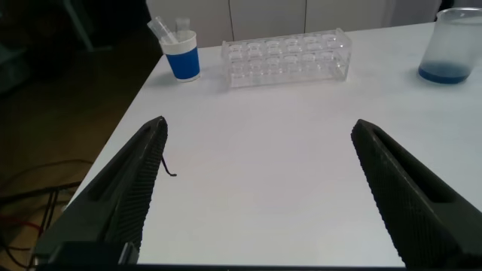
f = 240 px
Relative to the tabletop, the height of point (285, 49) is 6.2 cm.
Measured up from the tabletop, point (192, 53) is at 5.9 cm.
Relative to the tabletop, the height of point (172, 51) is 7.2 cm.
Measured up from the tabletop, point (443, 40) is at 7.2 cm.
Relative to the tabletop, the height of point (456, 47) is 6.3 cm.
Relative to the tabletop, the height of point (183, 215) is 0.0 cm.
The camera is 25.9 cm above the tabletop.
